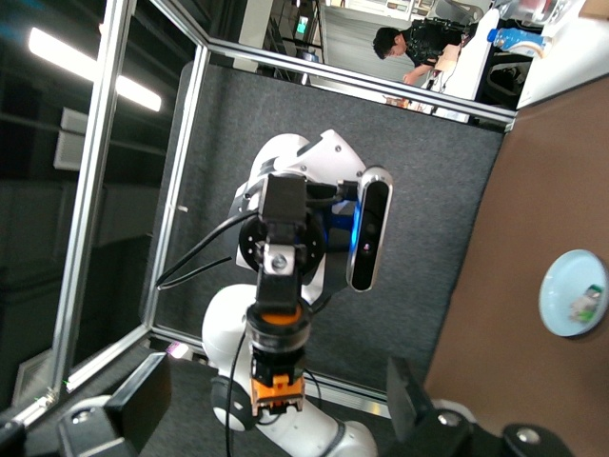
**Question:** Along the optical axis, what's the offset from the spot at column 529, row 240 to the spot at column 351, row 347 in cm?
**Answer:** 53.7 centimetres

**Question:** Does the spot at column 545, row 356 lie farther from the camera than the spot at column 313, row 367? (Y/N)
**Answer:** N

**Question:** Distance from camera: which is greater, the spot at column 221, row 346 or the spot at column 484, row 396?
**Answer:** the spot at column 484, row 396

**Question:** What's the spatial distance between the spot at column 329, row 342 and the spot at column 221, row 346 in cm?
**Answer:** 100.3 centimetres

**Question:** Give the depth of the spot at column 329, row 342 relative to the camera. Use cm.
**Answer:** 155.2 centimetres

